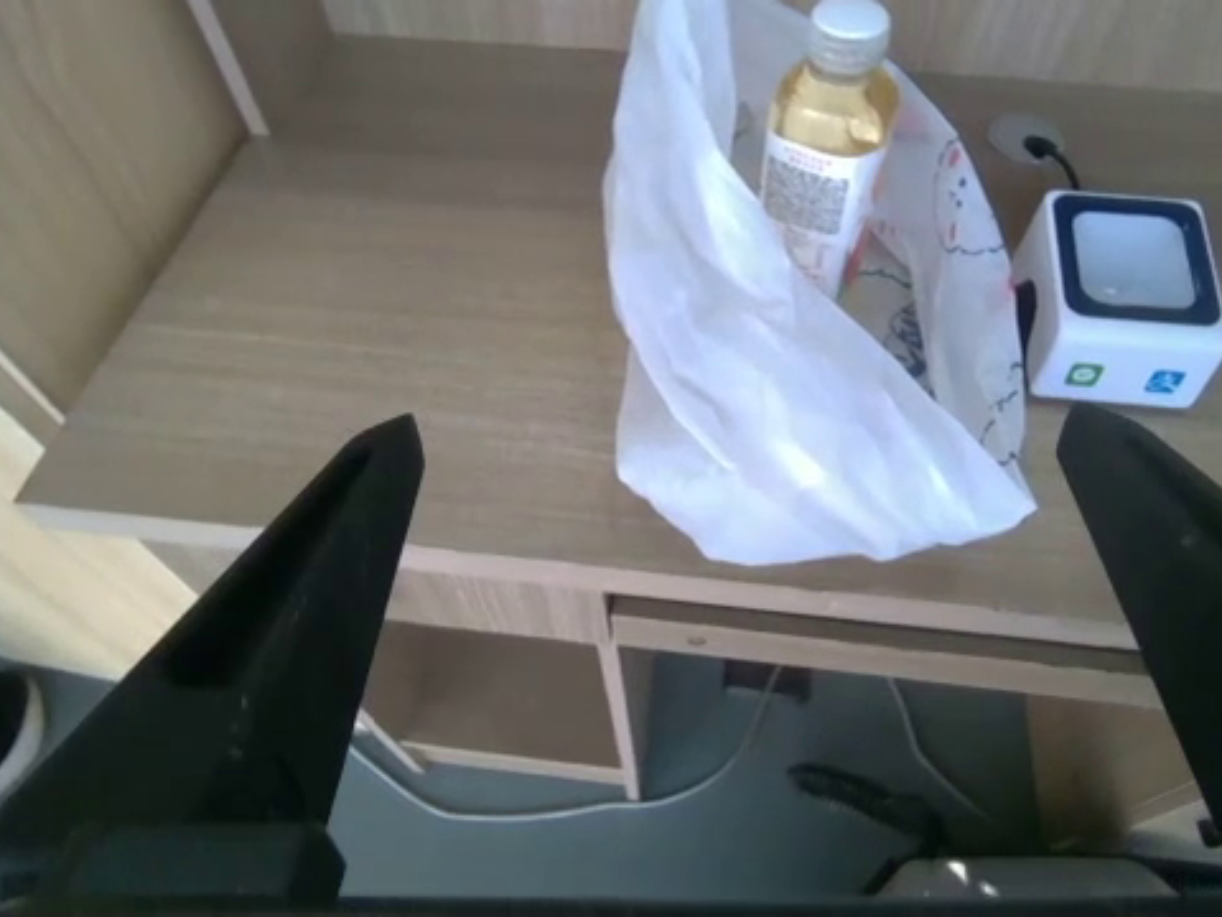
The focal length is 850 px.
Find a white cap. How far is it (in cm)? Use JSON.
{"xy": [849, 39], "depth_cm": 39.3}
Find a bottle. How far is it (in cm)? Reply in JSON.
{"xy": [831, 115], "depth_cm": 41.7}
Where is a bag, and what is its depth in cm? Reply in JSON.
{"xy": [798, 454], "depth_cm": 39.6}
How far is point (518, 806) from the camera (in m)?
1.04
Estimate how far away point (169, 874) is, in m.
0.06
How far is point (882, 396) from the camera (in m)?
0.39
